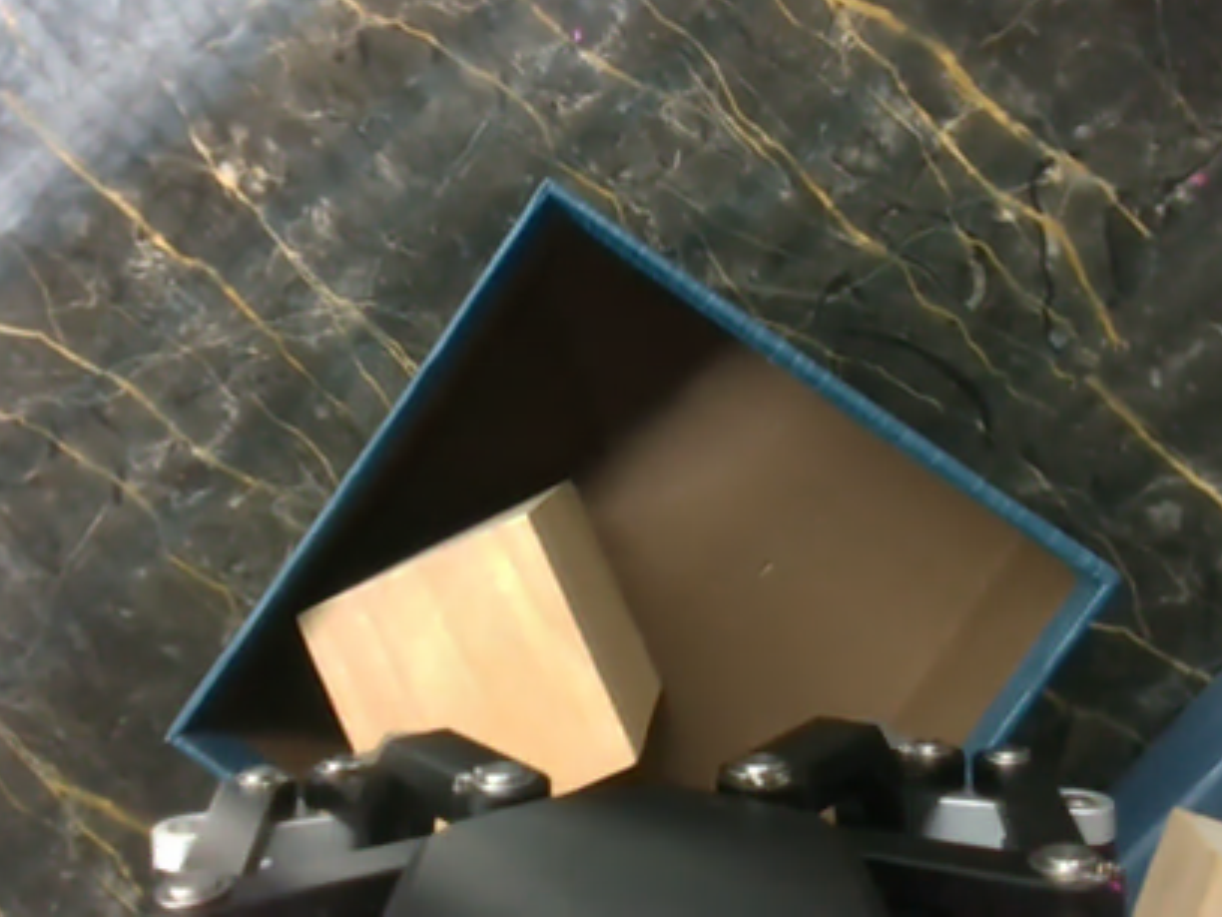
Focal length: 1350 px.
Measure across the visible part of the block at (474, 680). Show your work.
Physical span ≈ 7.4 cm
Edges: (350, 737), (628, 611)
Span in the image = √((628 − 350)² + (737 − 611)²) = 305 px
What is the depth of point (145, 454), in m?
0.359
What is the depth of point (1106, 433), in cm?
34.6
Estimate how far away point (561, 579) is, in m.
0.298
